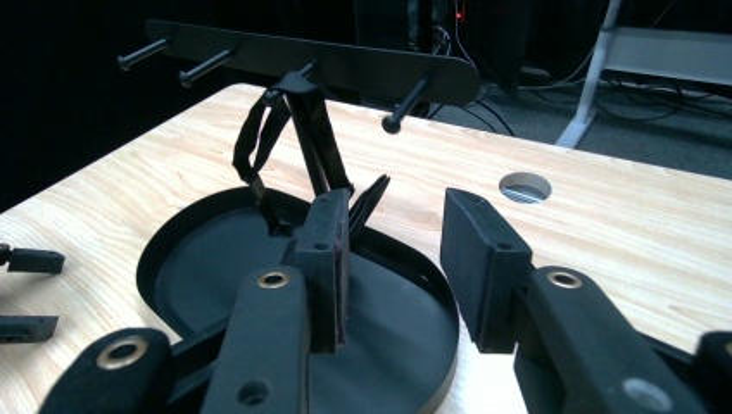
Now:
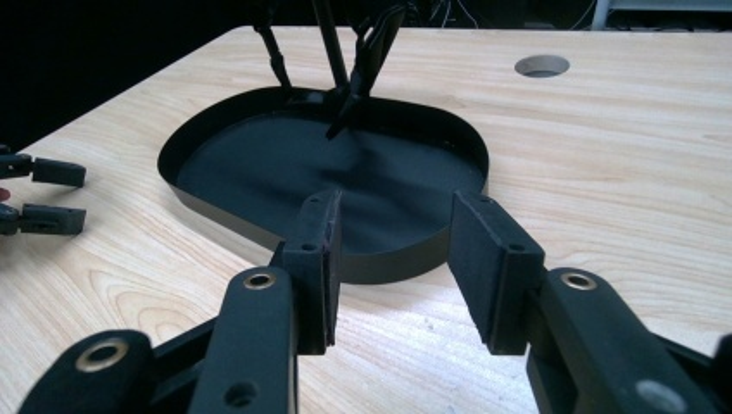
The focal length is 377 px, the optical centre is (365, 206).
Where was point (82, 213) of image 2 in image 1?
[53, 320]
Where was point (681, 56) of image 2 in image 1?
[655, 197]
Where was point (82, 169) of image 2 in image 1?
[61, 258]
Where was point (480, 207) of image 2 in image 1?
on the gripper
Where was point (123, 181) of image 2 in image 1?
[102, 272]
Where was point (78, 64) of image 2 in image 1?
[73, 94]
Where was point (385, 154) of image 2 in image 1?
[364, 282]
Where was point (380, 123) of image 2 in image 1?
[362, 243]
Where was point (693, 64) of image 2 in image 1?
[665, 210]
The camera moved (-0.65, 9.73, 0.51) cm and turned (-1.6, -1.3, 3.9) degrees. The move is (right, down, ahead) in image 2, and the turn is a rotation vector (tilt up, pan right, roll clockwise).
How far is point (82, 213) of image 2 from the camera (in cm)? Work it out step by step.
Match in image 1: (53, 320)
Lens distortion: small
Corrected for the turn = (53, 320) rotated by (1.6, 1.3, -3.9) degrees = (78, 327)
Shift in y = 327 − 213 = 114 px
Pixels from centre = 327 − 206 = 121 px
Depth = (focal length × move down − pixels from centre × move ahead) ÷ shift = (377 × 9.73 − 121 × 0.51) ÷ 114 = (3668.21 − 61.71) ÷ 114 = 3606.5 ÷ 114 = 31.6 cm
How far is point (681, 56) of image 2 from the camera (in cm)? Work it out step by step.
Match in image 1: (655, 197)
Lens distortion: small
Corrected for the turn = (655, 197) rotated by (1.6, 1.3, -3.9) degrees = (668, 166)
Shift in y = 166 − 56 = 110 px
Pixels from centre = 166 − 206 = -40 px
Depth = (focal length × move down − pixels from centre × move ahead) ÷ shift = (377 × 9.73 − (-40) × 0.51) ÷ 110 = (3668.21 − (-20.4)) ÷ 110 = 3688.61 ÷ 110 = 33.5 cm
